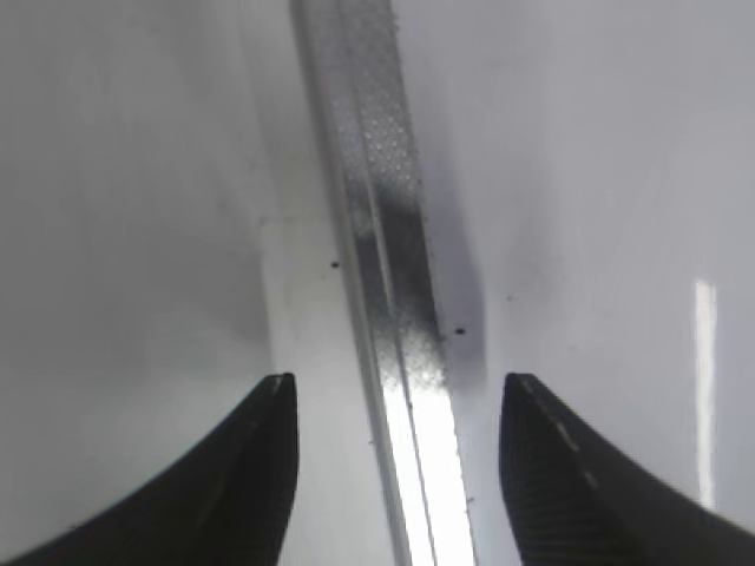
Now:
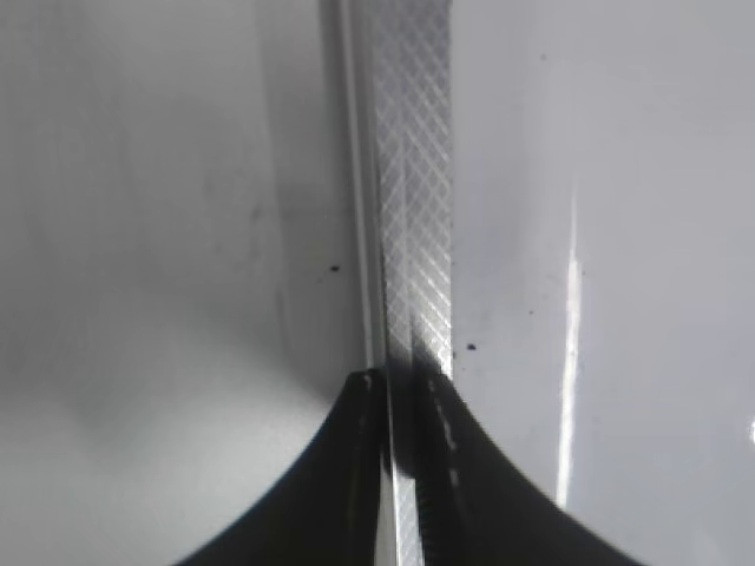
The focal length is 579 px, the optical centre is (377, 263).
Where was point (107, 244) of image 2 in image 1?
[146, 246]
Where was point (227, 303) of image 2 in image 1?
[241, 293]
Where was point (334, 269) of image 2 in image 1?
[334, 265]
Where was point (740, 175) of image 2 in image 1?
[724, 164]
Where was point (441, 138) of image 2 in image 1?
[412, 146]
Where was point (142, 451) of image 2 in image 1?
[179, 419]
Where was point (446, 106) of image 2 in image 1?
[413, 119]
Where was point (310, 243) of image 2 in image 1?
[308, 241]
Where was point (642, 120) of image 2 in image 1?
[607, 119]
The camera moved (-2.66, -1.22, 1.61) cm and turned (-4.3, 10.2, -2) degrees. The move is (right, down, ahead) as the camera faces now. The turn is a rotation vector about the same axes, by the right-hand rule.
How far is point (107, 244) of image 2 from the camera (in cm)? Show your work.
In image 1: (146, 246)
Lens distortion: small
Without the rotation = (146, 246) rotated by (4.3, -10.2, 2) degrees = (16, 188)
Shift in x = 16 - 107 = -91 px
Pixels from centre = 16 - 377 = -361 px
Depth = (focal length × move right - pixels from centre × move ahead) / shift = (579 × (-2.66) - (-361) × 1.61) / (-91) = (-1540.14 - (-581.21)) / (-91) = -958.93 / (-91) = 10.5 cm
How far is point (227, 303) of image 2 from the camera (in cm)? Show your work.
In image 1: (241, 293)
Lens distortion: small
Without the rotation = (241, 293) rotated by (4.3, -10.2, 2) degrees = (126, 243)
Shift in x = 126 - 227 = -101 px
Pixels from centre = 126 - 377 = -251 px
Depth = (focal length × move right - pixels from centre × move ahead) / shift = (579 × (-2.66) - (-251) × 1.61) / (-101) = (-1540.14 - (-404.11)) / (-101) = -1136.03 / (-101) = 11.2 cm
